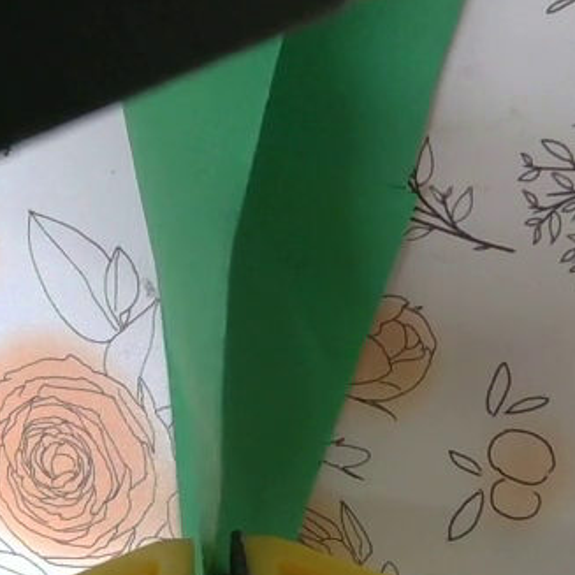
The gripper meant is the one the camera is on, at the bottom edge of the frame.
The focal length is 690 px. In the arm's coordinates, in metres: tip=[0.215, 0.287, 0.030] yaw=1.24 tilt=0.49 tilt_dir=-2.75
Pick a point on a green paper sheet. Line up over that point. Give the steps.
Green paper sheet: at (276, 155)
Where the gripper would land: (249, 525)
Error right in the picture ≈ 0.005 m
Error up in the picture ≈ 0.057 m
Picture right, in the arm's axes = (cos(yaw), sin(yaw)) = (cos(1.24), sin(1.24)) = (0.325, 0.946)
Picture up, in the arm's axes = (-sin(yaw), cos(yaw)) = (-0.946, 0.325)
Move = error right × picture right + error up × picture up = 0.005 × (0.325, 0.946) + 0.057 × (-0.946, 0.325) = (-0.052, 0.023) m
Goal = tip + move = (0.215, 0.287) + (-0.052, 0.023) = (0.163, 0.310) m
Length of the move = √((-0.052)² + 0.023²) = 0.057 m
Lined up to begin with (within 0.02 m)? 0.057 ≥ 0.02, so no
